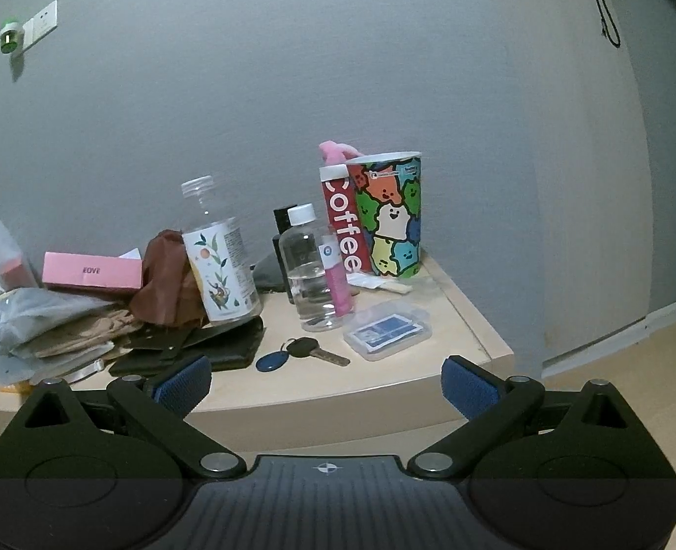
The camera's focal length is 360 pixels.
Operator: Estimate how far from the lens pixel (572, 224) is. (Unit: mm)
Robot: 714mm
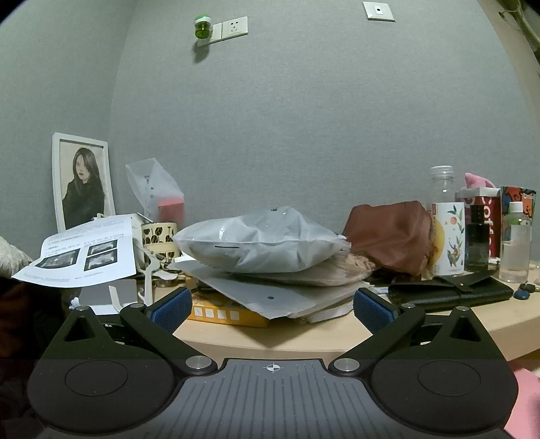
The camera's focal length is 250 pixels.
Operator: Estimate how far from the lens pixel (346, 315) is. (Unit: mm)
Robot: 260mm
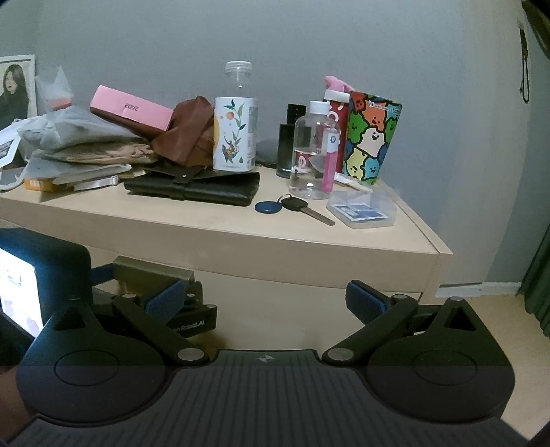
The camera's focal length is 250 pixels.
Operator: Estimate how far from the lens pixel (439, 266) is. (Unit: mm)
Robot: 207mm
